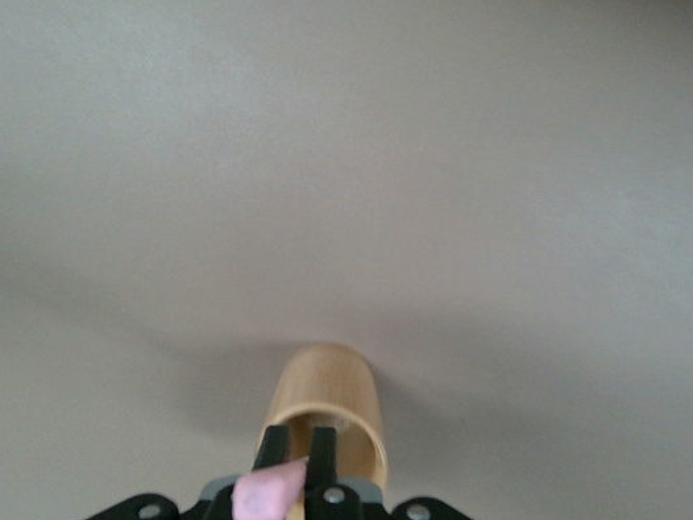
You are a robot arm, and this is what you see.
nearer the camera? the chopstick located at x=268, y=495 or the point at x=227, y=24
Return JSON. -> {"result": "chopstick located at x=268, y=495"}
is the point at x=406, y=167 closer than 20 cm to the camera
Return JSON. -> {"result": false}
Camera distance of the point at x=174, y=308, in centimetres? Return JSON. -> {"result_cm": 41.3}
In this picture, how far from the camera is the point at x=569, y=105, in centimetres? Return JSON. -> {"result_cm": 39.0}
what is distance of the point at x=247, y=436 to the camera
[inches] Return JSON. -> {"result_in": 16.9}
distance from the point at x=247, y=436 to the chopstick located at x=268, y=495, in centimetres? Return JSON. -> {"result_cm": 33.9}
